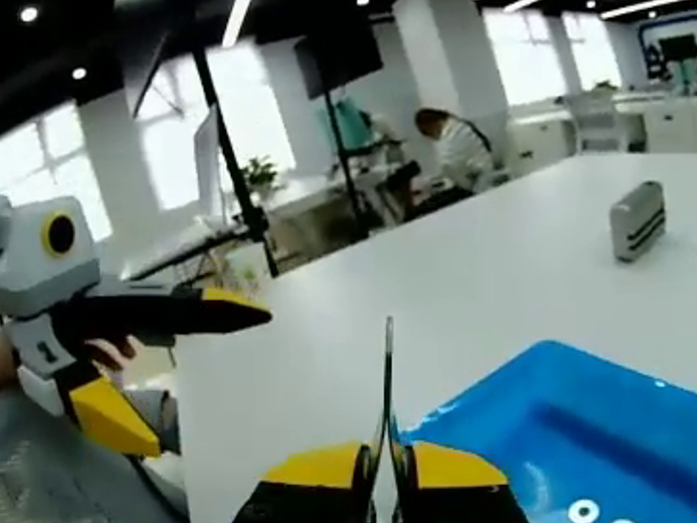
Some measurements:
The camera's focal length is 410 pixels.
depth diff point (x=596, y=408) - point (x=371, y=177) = -199.8 cm.
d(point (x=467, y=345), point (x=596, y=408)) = 16.5 cm.
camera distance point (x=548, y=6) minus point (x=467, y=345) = 420.9 cm.
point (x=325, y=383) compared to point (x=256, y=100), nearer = Point (x=325, y=383).
